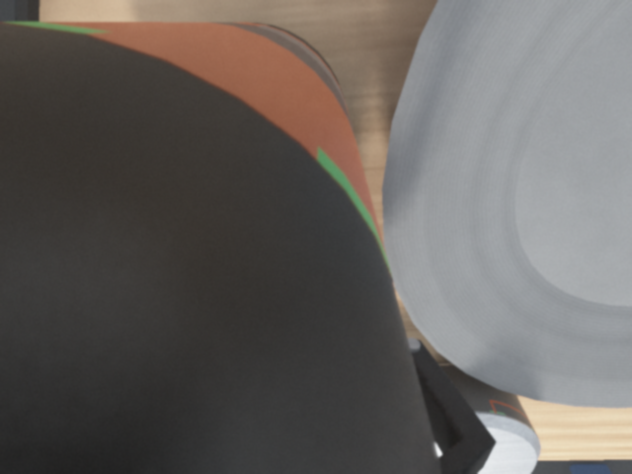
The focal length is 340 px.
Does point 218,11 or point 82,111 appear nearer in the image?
point 82,111

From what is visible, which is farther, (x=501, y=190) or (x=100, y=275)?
(x=501, y=190)

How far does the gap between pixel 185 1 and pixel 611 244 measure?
0.586ft

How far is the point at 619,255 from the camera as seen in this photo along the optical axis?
0.142 m

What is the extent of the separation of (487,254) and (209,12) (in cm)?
13.0

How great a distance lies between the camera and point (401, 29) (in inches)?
4.14

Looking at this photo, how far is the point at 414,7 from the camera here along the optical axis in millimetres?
102

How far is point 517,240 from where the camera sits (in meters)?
0.139

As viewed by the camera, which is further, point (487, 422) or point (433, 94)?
point (487, 422)

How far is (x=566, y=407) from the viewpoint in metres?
0.205

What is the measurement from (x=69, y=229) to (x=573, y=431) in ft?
0.968

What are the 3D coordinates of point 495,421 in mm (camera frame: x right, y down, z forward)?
(82, 84, 157)

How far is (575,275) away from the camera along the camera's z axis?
14.8 centimetres

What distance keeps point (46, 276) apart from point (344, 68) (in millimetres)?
117

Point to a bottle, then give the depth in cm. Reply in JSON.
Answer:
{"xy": [193, 261], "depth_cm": 1.1}

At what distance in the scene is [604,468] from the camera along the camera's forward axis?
5.420 feet

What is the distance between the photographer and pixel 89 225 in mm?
10

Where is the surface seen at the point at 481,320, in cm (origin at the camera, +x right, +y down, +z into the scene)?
(7.2, 3.6, 14.9)
